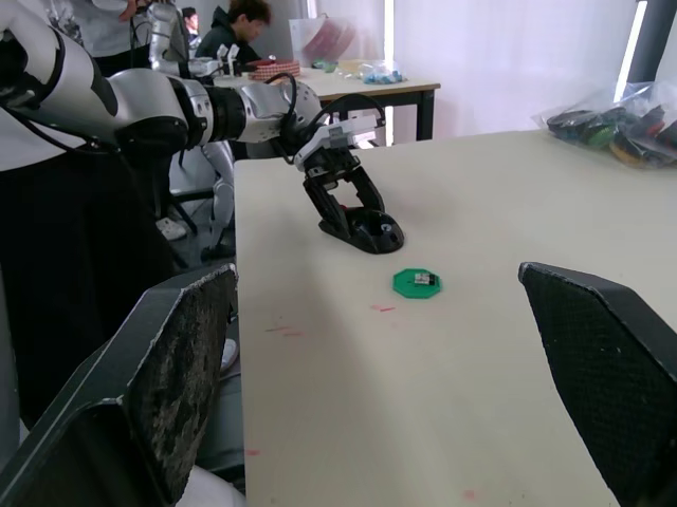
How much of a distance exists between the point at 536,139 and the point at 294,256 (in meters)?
0.600

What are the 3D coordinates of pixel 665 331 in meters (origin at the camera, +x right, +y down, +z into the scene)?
(0.053, 0.013, 0.066)

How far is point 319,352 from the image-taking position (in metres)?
0.330

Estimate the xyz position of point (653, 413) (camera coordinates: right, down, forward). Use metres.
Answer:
(0.047, 0.024, 0.061)

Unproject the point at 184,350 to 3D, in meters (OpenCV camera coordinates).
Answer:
(-0.026, 0.017, 0.072)

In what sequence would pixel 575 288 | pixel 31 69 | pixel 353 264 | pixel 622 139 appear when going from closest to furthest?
1. pixel 575 288
2. pixel 31 69
3. pixel 353 264
4. pixel 622 139

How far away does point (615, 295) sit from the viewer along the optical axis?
0.074 meters

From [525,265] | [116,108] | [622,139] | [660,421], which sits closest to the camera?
[660,421]

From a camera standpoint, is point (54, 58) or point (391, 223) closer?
point (54, 58)

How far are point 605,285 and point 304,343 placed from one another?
0.922 feet

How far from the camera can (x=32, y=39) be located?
0.966ft

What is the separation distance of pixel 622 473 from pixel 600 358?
19 millimetres

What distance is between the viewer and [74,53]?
32.6 centimetres

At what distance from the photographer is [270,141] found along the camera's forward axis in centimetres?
52.0

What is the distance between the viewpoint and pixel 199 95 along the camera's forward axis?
42.5cm

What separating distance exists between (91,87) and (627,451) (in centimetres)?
40.4

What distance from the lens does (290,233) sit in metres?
0.504

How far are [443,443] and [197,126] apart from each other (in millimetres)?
362

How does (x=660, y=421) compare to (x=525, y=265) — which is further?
(x=525, y=265)

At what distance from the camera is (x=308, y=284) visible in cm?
41.4

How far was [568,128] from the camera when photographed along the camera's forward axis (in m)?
0.785

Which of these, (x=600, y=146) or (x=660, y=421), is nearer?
(x=660, y=421)

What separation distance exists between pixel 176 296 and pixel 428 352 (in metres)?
0.277
